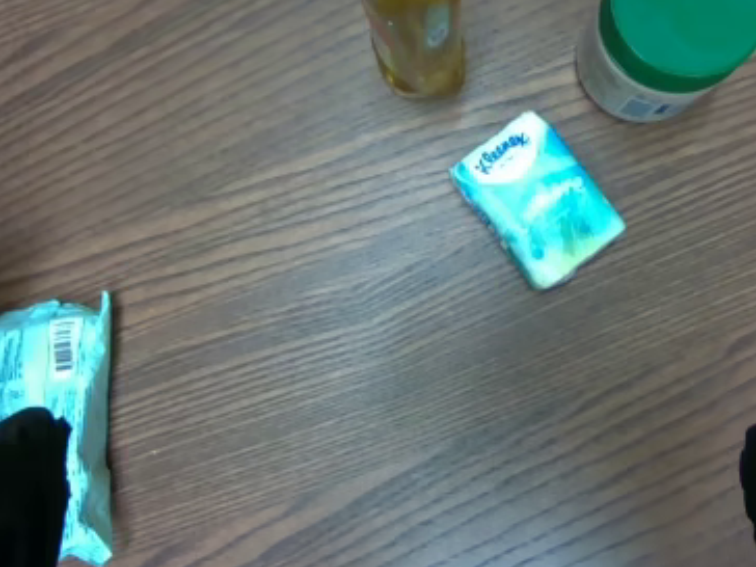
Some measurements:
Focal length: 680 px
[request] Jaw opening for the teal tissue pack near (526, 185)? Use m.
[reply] 0.051
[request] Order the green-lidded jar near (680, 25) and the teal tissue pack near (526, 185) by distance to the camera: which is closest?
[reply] green-lidded jar
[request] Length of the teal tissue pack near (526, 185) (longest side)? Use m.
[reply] 0.072
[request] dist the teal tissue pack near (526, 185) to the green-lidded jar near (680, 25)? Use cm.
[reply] 9.8
